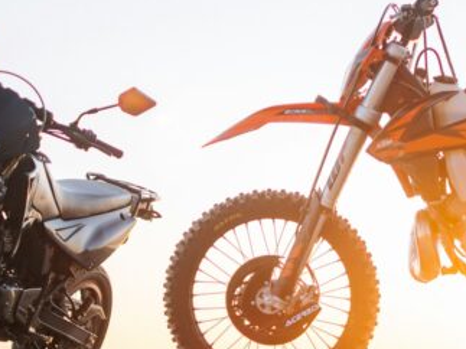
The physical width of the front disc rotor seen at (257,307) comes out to 0.27 m.
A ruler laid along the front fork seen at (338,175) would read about 0.95 m.
